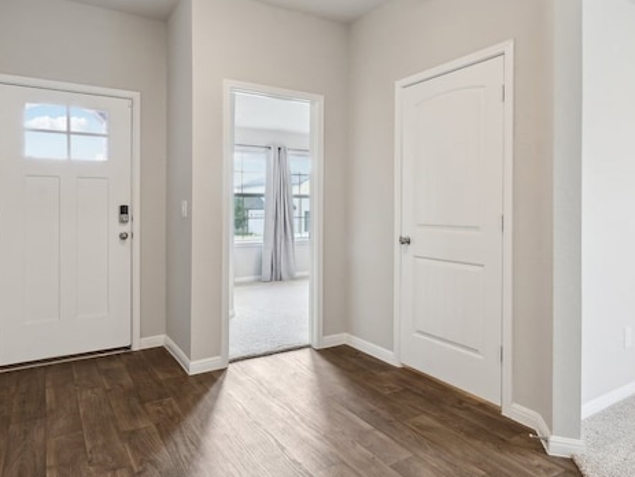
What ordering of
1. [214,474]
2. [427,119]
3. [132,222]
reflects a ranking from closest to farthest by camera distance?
[214,474]
[427,119]
[132,222]

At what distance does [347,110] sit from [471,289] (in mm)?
1781

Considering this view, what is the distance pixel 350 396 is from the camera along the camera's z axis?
269 cm

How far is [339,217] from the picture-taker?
11.9 ft

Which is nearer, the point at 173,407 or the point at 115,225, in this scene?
the point at 173,407

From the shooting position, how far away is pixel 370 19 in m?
3.29

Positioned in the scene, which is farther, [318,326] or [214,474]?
[318,326]

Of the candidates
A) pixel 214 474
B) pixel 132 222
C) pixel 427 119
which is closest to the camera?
pixel 214 474

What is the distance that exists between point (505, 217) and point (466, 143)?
512 millimetres

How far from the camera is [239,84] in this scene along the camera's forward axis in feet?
9.92

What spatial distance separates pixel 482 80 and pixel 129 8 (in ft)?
8.63

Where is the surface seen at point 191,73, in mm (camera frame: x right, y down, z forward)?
(-869, -1137, 2883)

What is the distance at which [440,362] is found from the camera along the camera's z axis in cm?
289

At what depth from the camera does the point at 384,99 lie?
3.20 meters

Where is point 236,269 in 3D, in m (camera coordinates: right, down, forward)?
(-1.28, 0.47, 6.80)

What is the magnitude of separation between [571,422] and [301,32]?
9.90ft

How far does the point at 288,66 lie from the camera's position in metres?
3.25

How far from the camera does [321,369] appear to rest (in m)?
3.13

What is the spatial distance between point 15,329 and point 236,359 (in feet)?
5.12

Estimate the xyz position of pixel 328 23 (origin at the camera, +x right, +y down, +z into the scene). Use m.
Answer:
(0.09, -1.75, 3.44)

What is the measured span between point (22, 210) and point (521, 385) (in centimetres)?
335

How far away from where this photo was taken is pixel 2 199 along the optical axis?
291 centimetres
